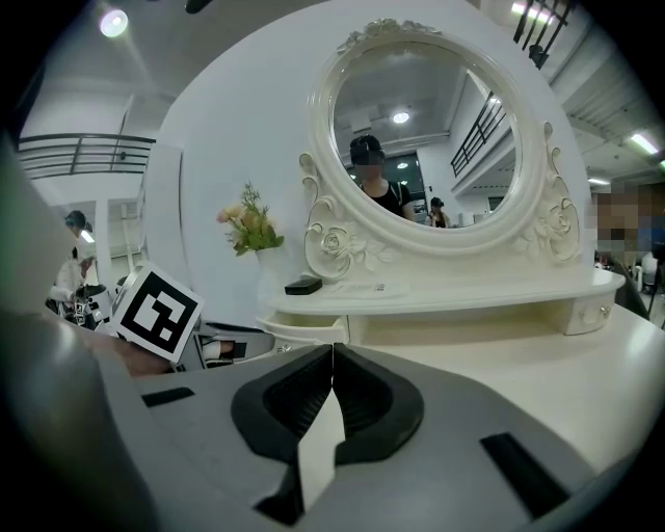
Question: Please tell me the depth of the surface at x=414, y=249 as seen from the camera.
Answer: 27.4 cm

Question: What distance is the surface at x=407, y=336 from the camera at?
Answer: 26.1 cm

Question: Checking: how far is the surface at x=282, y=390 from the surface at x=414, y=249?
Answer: 29.0 cm

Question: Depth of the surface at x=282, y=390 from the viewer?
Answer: 5.6 cm

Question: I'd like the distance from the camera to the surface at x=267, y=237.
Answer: 36.5 cm

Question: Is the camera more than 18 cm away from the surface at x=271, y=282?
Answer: Yes

